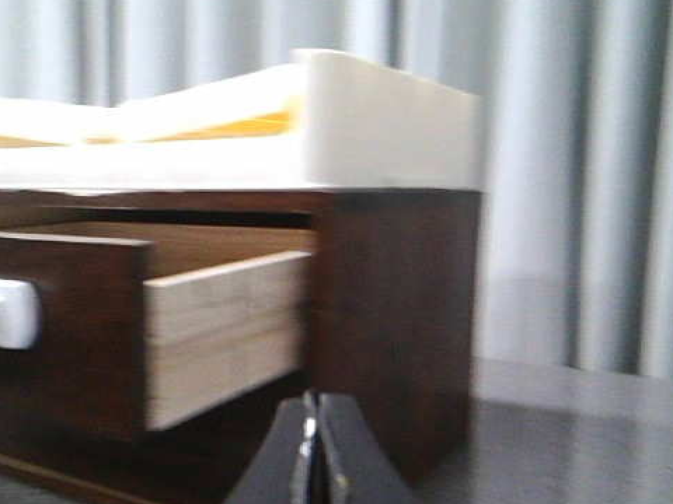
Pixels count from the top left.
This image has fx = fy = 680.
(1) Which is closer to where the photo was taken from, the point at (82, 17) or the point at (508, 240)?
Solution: point at (508, 240)
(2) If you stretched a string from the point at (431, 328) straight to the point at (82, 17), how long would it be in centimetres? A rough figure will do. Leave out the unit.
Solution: 93
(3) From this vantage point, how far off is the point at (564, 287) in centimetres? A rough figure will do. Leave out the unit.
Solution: 83
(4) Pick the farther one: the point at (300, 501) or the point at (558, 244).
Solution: point at (558, 244)
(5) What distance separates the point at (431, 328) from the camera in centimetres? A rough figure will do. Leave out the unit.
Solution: 47
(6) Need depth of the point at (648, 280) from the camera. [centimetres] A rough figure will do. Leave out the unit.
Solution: 79
